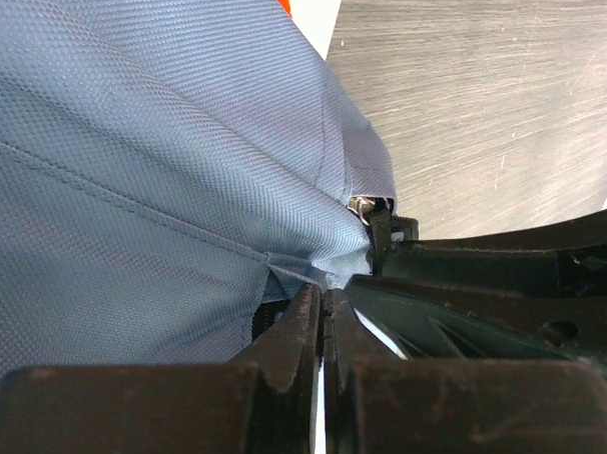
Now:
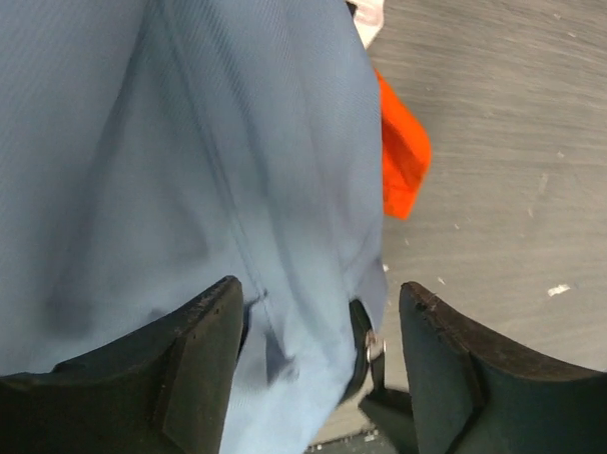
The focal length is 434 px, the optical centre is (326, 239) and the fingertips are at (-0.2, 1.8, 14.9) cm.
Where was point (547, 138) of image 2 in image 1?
[503, 125]
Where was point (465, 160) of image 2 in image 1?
[445, 166]
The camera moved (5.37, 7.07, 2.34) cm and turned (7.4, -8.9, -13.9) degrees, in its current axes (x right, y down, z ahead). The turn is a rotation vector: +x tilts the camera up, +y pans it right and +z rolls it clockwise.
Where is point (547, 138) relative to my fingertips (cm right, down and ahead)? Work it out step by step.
Same point in image 1: (503, 125)
Lens distortion: small
Without the rotation = (503, 125) rotated by (-7.4, 8.9, 13.9) degrees = (600, 233)
Shift in y = 233 - 138 = 95 px
Pixels from centre = 233 - 239 = -6 px
Depth = (focal length · move down - pixels from centre · move ahead) / shift = (434 · 7.07 - (-6) · 2.34) / 95 = (3068.38 - (-14.04)) / 95 = 3082.42 / 95 = 32.4 cm
Right of the camera ≈ 16.7 cm
Down from the camera ≈ -7.6 cm
From the fingertips = (right, down, depth) - fingertips = (16.7, -7.6, 32.4) - (-0.2, 1.8, 14.9) = (16.9, -9.4, 17.5) cm
Between the fingers? no
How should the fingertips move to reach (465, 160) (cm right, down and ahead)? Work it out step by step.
Same point in image 1: (445, 166)
Lens distortion: small
Without the rotation = (445, 166) rotated by (-7.4, 8.9, 13.9) degrees = (528, 260)
Shift in y = 260 - 160 = 100 px
Pixels from centre = 260 - 239 = 21 px
Depth = (focal length · move down - pixels from centre · move ahead) / shift = (434 · 7.07 - 21 · 2.34) / 100 = (3068.38 - 49.14) / 100 = 3019.24 / 100 = 30.2 cm
Right of the camera = (x - centre x) · depth / focal length = (465 - 326) · 30.2 / 434 = 9.7 cm
Down from the camera = (y - centre y) · depth / focal length = (160 - 239) · 30.2 / 434 = -5.5 cm
From the fingertips = (right, down, depth) - fingertips = (9.7, -5.5, 30.2) - (-0.2, 1.8, 14.9) = (9.9, -7.3, 15.3) cm
Between the fingers? no
